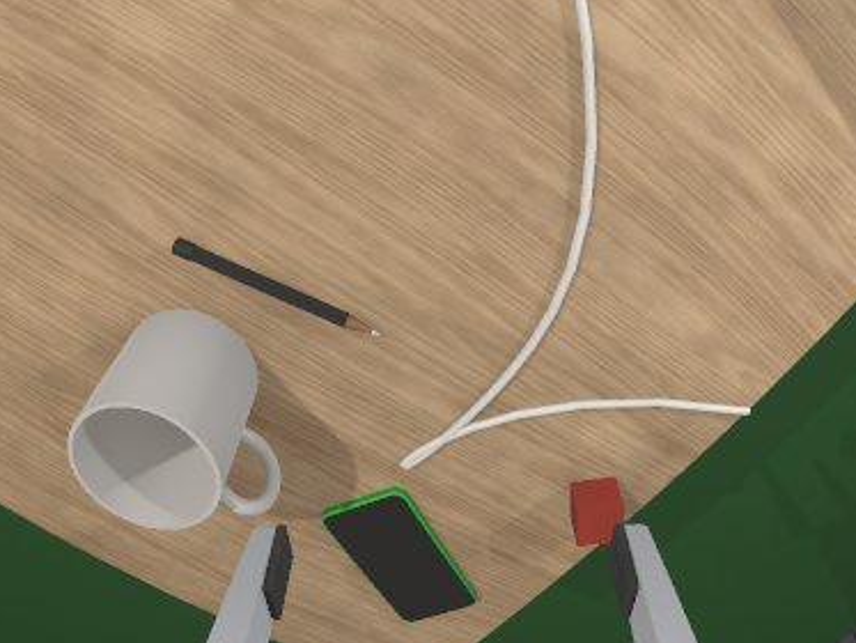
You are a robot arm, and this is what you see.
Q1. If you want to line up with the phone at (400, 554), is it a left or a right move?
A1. left

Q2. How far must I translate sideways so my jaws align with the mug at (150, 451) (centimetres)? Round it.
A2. 19 to the left

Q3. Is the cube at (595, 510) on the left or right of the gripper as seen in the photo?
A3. right

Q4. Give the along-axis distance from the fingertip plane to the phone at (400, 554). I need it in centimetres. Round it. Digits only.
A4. 26

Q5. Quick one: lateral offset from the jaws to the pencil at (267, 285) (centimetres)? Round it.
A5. 11 to the left

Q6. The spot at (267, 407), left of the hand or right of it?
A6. left

